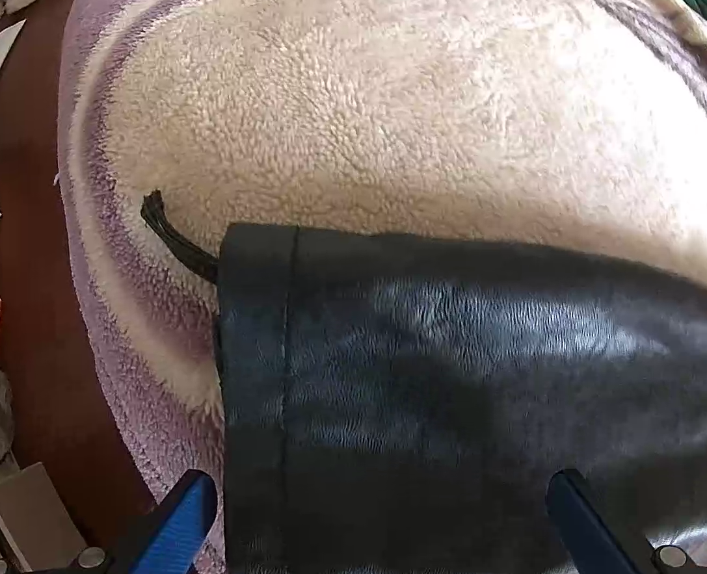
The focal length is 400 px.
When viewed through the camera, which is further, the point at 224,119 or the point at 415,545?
the point at 224,119

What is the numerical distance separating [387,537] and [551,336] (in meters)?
0.07

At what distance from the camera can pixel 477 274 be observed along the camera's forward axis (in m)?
0.10

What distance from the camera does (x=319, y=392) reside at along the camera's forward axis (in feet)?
0.32

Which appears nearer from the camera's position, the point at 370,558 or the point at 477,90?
the point at 370,558

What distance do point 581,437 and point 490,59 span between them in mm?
151

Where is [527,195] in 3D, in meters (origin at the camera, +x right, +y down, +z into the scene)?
(0.061, -0.035, 0.132)

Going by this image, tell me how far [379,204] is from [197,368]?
0.249 feet

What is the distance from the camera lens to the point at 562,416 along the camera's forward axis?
101 millimetres

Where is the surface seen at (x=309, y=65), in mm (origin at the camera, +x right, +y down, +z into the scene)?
(-18, -84, 132)

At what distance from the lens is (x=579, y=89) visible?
0.15 m

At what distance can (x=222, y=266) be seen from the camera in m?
0.10

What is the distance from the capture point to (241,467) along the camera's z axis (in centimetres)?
9.3

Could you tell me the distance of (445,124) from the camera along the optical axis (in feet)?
0.43

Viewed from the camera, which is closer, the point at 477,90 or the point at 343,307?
the point at 343,307

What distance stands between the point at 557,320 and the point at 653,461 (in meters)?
0.07

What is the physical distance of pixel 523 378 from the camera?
10.1 cm

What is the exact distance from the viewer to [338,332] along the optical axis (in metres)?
0.10

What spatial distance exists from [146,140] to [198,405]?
95 mm

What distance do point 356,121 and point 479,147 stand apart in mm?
44

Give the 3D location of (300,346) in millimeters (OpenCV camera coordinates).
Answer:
(-13, 15, 98)
